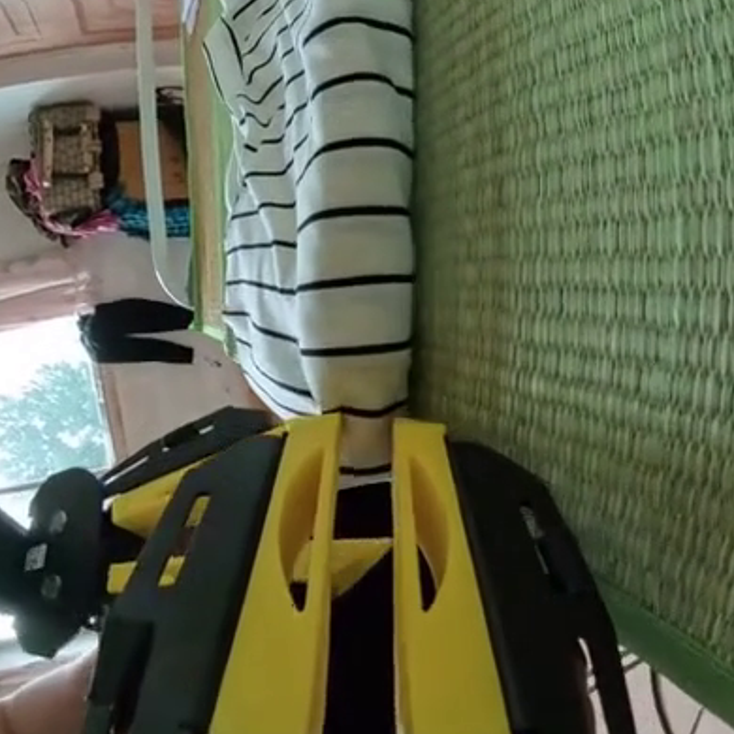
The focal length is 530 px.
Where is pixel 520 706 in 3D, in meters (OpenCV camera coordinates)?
(0.020, 0.044, 0.058)

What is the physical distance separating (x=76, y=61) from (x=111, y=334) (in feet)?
4.835

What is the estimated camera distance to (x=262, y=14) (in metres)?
0.308

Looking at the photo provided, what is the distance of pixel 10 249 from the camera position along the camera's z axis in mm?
2456

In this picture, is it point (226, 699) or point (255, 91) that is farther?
point (255, 91)

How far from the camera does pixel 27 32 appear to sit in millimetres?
1404

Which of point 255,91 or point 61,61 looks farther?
point 61,61

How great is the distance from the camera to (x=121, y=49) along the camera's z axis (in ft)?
5.593

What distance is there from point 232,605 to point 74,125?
2.408 meters

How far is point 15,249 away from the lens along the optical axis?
2470mm

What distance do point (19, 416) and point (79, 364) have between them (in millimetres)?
519

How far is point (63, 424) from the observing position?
2938 millimetres

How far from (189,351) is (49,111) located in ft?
4.759

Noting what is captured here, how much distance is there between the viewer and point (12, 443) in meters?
2.841

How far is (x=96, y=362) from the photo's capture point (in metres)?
2.742

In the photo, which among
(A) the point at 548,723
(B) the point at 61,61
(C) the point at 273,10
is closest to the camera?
(A) the point at 548,723

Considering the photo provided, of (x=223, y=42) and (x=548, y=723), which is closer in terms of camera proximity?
(x=548, y=723)

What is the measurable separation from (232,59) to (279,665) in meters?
0.402

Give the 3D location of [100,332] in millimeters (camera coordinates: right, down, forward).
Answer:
(-1446, -219, 2695)

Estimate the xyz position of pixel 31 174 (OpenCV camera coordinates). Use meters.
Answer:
(-1.431, -0.872, 1.970)

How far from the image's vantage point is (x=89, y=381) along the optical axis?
2.930 metres

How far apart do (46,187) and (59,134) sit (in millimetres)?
225

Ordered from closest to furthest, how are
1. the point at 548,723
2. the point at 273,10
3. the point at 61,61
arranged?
the point at 548,723
the point at 273,10
the point at 61,61
